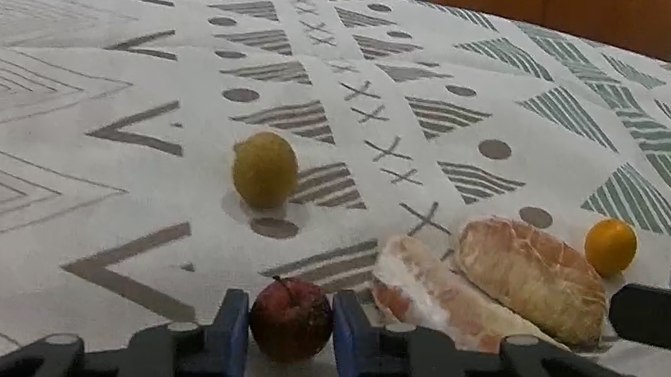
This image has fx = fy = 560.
Find the distance between the small dark red fruit at (289,314) and the small orange at (608,240). Use centimeters. Answer in JSON.
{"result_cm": 16.1}
Can the hand, opened 1 cm, get around the small dark red fruit at (289,314)? Answer in JSON.
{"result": false}
